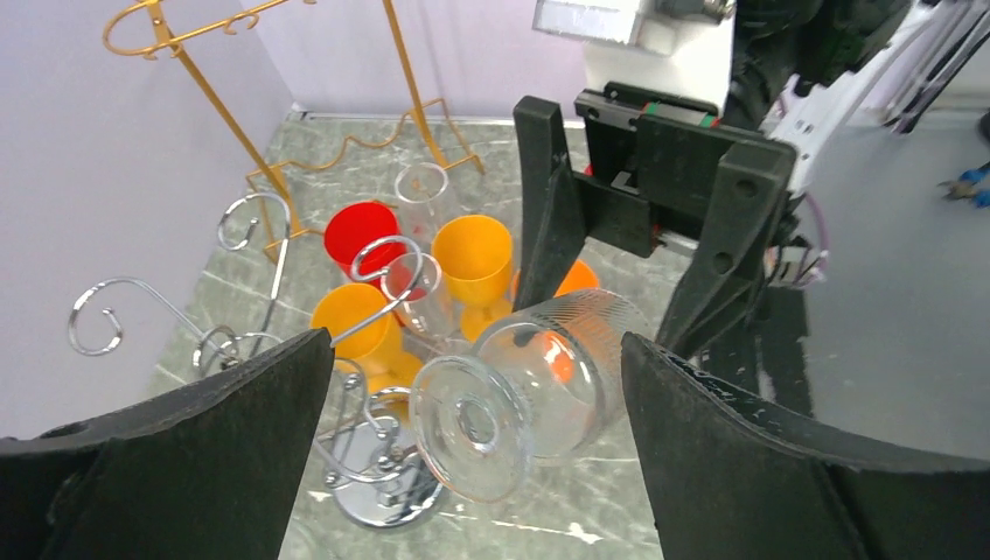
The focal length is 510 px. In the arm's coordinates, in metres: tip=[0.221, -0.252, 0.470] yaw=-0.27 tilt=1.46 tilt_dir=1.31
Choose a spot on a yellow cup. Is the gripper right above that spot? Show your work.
Yellow cup: at (472, 242)
Where the gripper would land: (485, 379)
Offset right in the image: about -0.055 m
Offset up in the image: about 0.281 m
Image right, in the arm's axes = (cos(yaw), sin(yaw)) = (cos(-0.27), sin(-0.27)) = (0.964, -0.267)
Image up, in the arm's axes = (-sin(yaw), cos(yaw)) = (0.267, 0.964)
Move = offset right * image right + offset up * image up = -0.055 * (0.964, -0.267) + 0.281 * (0.267, 0.964) = (0.022, 0.286) m
Target = tip + move = (0.221, -0.252) + (0.022, 0.286) = (0.243, 0.034) m
Distance to move = sqrt(0.022^2 + 0.286^2) = 0.287 m
Lined up (within 0.02 m)? 0.287 >= 0.02, so no
